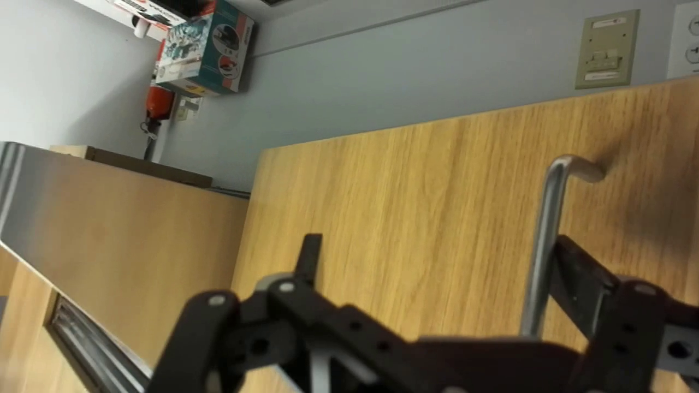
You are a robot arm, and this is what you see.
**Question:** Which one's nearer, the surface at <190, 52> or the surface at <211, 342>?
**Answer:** The surface at <211, 342> is nearer.

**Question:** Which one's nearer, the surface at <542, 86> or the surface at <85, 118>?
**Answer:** The surface at <542, 86> is nearer.

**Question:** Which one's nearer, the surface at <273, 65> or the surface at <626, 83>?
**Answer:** The surface at <626, 83> is nearer.

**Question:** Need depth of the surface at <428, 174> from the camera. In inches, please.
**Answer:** Estimated at 13.1 in.

